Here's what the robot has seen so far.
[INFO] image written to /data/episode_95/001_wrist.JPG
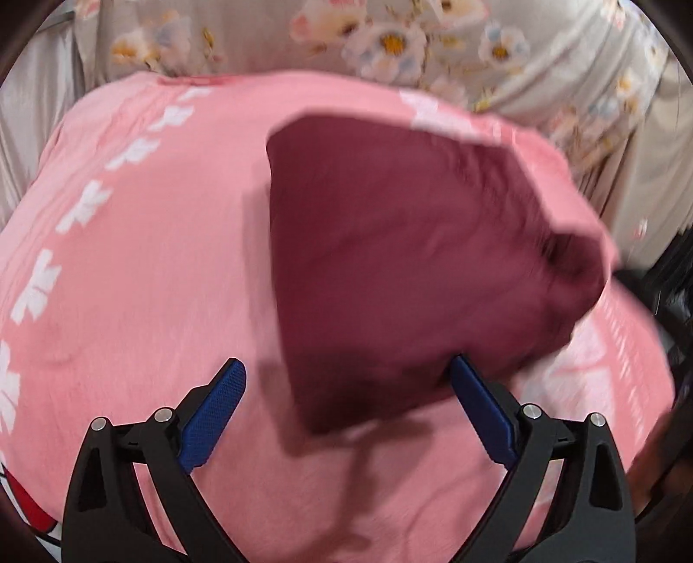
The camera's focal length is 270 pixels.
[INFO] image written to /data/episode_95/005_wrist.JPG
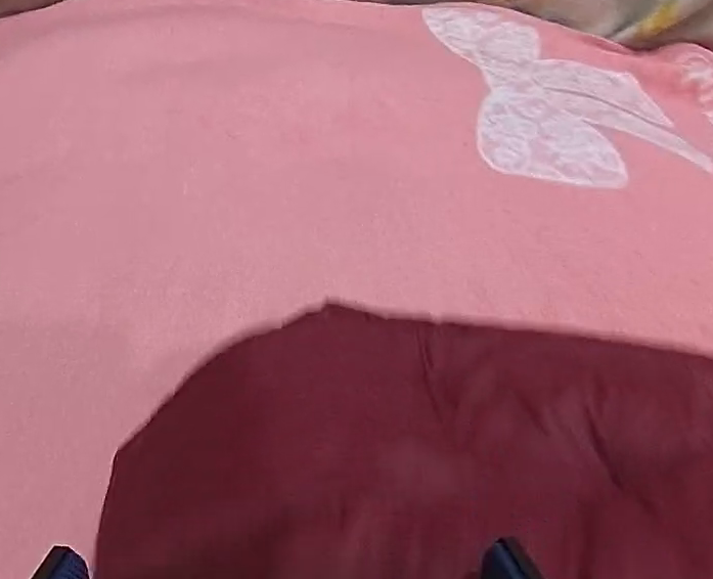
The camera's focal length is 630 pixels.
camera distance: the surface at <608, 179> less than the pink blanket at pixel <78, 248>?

No

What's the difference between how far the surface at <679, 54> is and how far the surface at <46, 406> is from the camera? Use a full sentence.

The extra depth of the surface at <679, 54> over the surface at <46, 406> is 36.3 centimeters.

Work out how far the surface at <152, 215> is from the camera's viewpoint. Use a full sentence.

The camera's distance to the surface at <152, 215> comes out to 32.3 centimeters.

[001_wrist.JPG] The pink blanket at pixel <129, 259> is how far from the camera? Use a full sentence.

The pink blanket at pixel <129, 259> lies at roughly 20.6 centimeters from the camera.

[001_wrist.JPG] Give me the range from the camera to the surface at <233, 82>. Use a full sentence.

By my estimate, the surface at <233, 82> is 51.7 centimeters from the camera.

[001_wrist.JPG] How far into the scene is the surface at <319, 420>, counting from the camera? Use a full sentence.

Measured from the camera, the surface at <319, 420> is 12.6 centimeters away.

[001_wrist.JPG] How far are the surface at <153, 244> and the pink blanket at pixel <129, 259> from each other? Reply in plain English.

Straight-line distance, the surface at <153, 244> to the pink blanket at pixel <129, 259>: 3.2 centimeters.

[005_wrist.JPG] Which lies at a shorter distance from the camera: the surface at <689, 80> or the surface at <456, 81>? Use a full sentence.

Between the surface at <456, 81> and the surface at <689, 80>, the nearer to the camera turns out to be the surface at <456, 81>.

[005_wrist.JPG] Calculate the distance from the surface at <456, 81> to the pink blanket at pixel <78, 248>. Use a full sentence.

The estimated distance from the pink blanket at pixel <78, 248> to the surface at <456, 81> is 31.5 centimeters.

